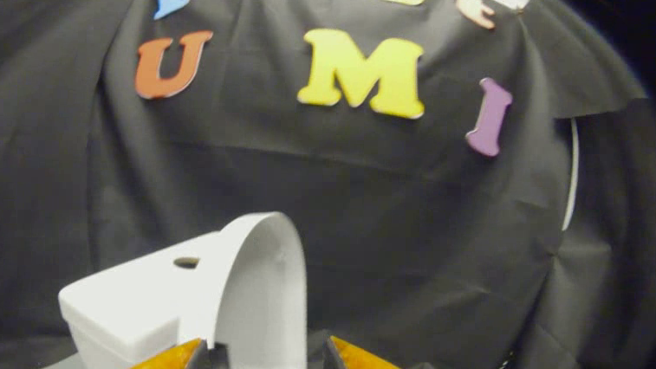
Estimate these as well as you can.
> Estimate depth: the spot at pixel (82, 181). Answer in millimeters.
892 mm.
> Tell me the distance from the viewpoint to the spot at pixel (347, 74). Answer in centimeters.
90.3 cm.
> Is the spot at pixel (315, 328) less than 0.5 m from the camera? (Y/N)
N.
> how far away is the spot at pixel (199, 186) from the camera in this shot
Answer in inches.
38.1 in.
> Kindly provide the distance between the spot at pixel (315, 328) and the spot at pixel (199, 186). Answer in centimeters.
81.1 cm.
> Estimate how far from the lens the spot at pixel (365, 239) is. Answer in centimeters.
95.8 cm.
